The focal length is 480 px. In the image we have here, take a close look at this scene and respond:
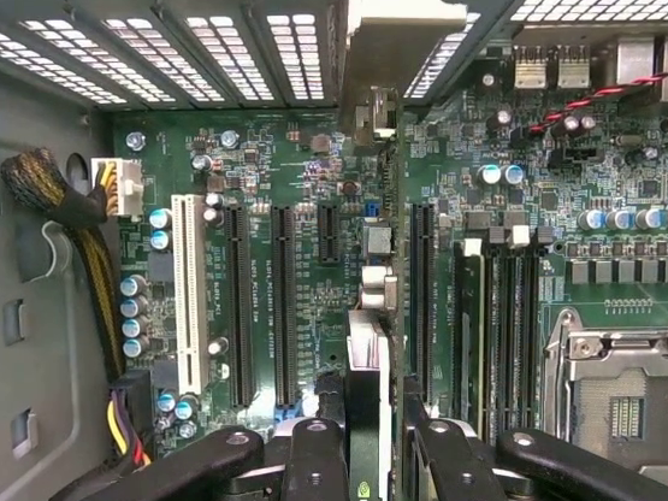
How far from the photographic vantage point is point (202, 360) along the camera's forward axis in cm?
20.8

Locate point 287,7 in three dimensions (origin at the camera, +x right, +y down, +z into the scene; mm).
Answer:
(-11, -57, 111)

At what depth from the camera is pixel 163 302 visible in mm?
213

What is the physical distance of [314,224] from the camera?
21.2cm

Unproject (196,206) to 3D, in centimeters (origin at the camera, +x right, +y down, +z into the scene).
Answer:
(-5.8, -1.9, 20.1)

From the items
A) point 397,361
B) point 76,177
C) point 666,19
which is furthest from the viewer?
point 76,177

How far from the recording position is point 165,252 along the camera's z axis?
8.22 inches

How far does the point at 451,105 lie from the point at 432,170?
3.0 centimetres

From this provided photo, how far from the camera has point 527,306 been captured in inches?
8.25

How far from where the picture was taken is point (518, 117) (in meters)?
0.206

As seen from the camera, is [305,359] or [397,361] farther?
[305,359]

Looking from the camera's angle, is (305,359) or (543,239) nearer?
(543,239)

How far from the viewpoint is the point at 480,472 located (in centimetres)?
8.7

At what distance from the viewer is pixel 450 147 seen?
0.208 m

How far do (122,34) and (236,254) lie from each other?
104mm

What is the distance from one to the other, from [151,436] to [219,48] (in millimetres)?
165

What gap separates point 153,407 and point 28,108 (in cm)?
13.1

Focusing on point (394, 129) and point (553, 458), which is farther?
point (394, 129)

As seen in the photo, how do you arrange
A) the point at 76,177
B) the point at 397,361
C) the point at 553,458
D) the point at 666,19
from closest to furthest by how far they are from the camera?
the point at 553,458 → the point at 397,361 → the point at 666,19 → the point at 76,177

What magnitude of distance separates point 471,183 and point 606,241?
67 millimetres

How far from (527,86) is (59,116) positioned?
0.605ft

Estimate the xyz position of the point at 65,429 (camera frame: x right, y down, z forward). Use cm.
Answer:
(-10.3, 6.8, 18.1)

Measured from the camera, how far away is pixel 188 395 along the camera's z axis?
216 mm
